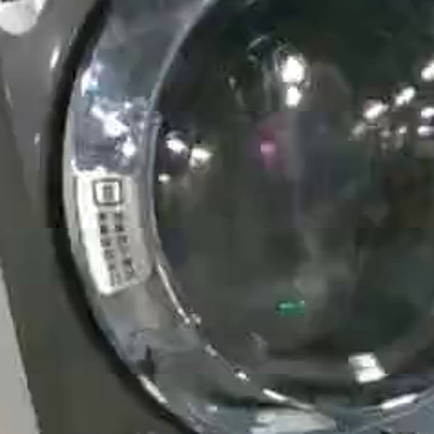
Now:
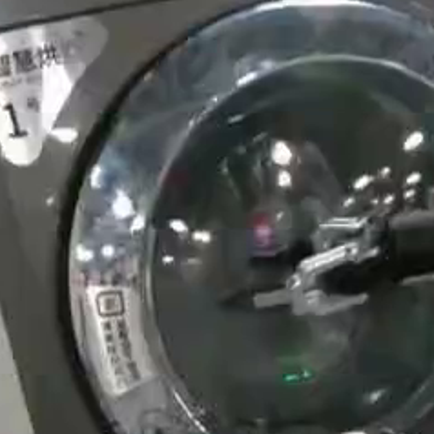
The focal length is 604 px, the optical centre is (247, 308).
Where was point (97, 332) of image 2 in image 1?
[91, 224]
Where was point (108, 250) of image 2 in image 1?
[108, 136]
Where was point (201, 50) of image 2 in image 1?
out of view
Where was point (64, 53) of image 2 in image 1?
out of view
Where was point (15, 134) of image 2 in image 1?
out of view
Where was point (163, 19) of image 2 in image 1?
out of view
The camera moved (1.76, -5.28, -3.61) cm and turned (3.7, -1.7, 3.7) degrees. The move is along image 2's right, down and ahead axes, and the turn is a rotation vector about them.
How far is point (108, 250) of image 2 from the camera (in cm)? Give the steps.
Same point in image 1: (108, 136)
Lens distortion: small
Without the rotation = (108, 136) rotated by (-3.7, 1.7, -3.7) degrees = (119, 187)
Parallax in y = 187 − 250 = -63 px
Pixels from centre = 187 − 308 = -121 px
Depth = (focal length × move down − pixels from centre × move ahead) / parallax = (604 × (-5.28) − (-121) × (-3.61)) / (-63) = (-3189.12 − 436.81) / (-63) = -3625.93 / (-63) = 57.6 cm
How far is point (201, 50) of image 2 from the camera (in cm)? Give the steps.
Same point in image 1: out of view, so can't triangulate
Depth by eye ≈ 57.7 cm
